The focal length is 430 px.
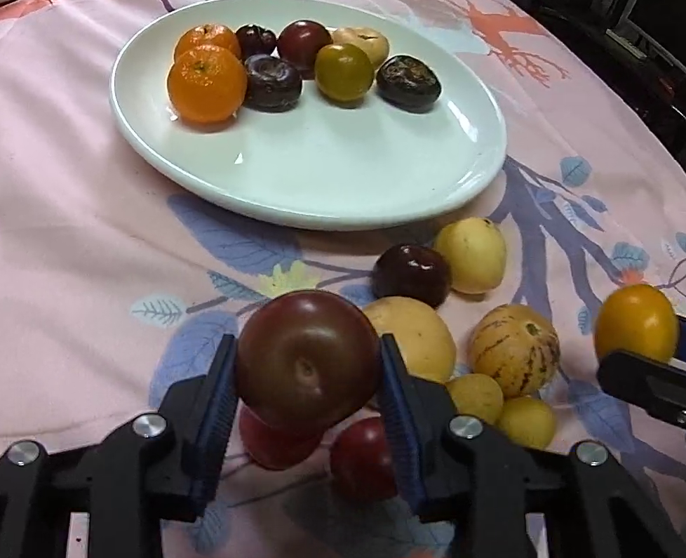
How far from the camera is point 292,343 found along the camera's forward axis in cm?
10.2

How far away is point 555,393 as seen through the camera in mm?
193

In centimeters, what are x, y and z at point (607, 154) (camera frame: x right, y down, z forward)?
(24.3, -10.5, 32.7)

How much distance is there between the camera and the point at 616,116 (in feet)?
1.234

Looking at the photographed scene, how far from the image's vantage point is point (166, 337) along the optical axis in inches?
6.49

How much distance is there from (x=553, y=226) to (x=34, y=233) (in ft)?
0.995

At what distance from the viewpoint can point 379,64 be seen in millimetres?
289

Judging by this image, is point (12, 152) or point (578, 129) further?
point (578, 129)

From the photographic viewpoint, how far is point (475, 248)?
19.1cm

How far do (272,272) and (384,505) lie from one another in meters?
0.113

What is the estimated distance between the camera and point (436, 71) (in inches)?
12.16

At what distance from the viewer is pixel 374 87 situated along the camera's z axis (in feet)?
0.970

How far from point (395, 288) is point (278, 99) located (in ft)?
0.471

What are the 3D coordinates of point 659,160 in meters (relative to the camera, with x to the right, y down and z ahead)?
(0.340, -0.113, 0.354)

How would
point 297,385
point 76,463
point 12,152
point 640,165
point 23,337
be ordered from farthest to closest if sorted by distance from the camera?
point 640,165, point 12,152, point 23,337, point 297,385, point 76,463

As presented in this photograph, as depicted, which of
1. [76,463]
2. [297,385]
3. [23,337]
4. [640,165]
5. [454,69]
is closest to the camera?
[76,463]

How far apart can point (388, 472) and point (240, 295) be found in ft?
0.314

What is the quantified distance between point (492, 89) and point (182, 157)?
27.9cm

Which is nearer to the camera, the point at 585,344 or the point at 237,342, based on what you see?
the point at 237,342

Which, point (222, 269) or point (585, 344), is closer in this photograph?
point (222, 269)

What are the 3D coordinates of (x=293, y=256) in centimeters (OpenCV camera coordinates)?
(-2.3, -1.1, 20.1)

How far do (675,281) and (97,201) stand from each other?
1.261 ft

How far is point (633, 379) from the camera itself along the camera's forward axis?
126 mm
